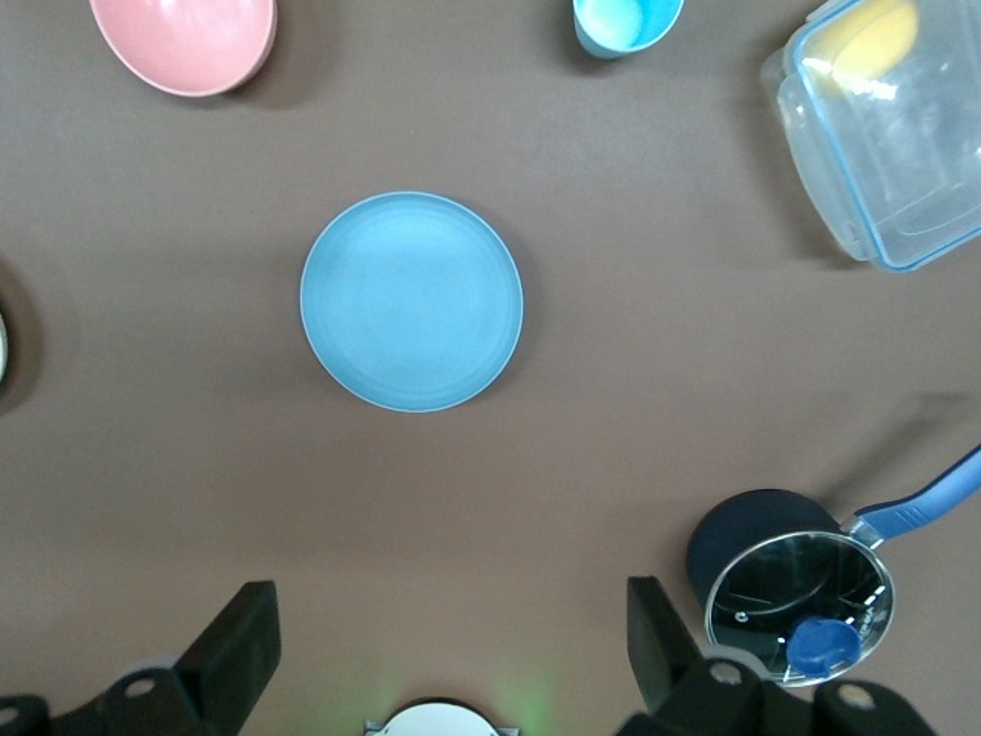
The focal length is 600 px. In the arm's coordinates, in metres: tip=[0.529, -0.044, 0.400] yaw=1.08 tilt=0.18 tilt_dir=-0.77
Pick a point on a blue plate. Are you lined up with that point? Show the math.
Blue plate: at (410, 284)
Going straight down, the gripper lands at: (499, 309)
Gap right in the picture ≈ -0.082 m
Gap up in the picture ≈ 0.023 m
Picture right, in the arm's axes = (cos(yaw), sin(yaw)) = (cos(1.08), sin(1.08)) = (0.471, 0.882)
Picture up, in the arm's axes = (-sin(yaw), cos(yaw)) = (-0.882, 0.471)
Move = gap right × picture right + gap up × picture up = -0.082 × (0.471, 0.882) + 0.023 × (-0.882, 0.471) = (-0.059, -0.061) m
Goal = tip + move = (0.529, -0.044) + (-0.059, -0.061) = (0.470, -0.105) m
Length of the move = √((-0.059)² + (-0.061)²) = 0.085 m
Lined up (within 0.02 m)? 0.085 ≥ 0.02, so no
